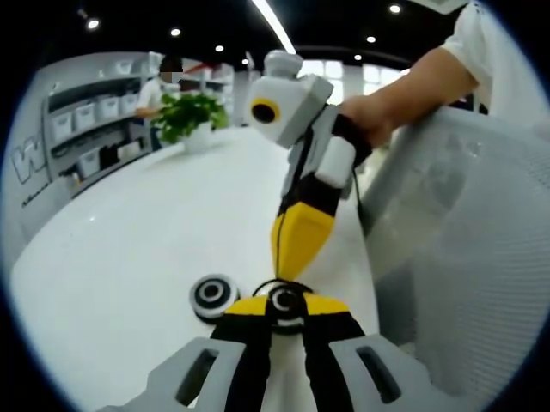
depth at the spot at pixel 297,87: 5 inches.
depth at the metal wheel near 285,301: 5 inches.
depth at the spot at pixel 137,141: 72 inches.
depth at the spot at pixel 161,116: 24 inches.
